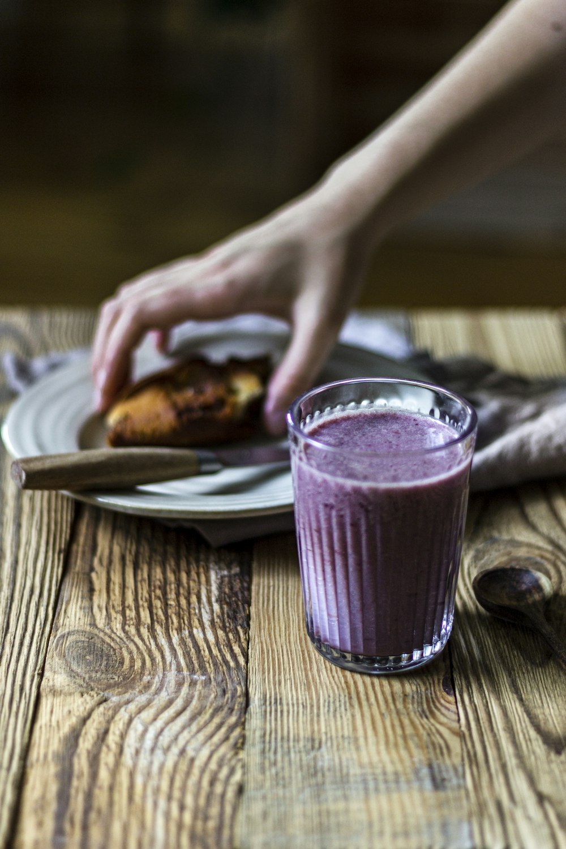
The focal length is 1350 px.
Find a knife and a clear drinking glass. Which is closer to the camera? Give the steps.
Knife: pixel (133, 465), depth ~ 68.1 cm
Clear drinking glass: pixel (381, 518), depth ~ 56.9 cm
Compare the depths: 56.9 < 68.1
Answer: clear drinking glass
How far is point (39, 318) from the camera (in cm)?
98.7
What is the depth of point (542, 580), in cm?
64.7
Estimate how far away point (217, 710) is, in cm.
57.2
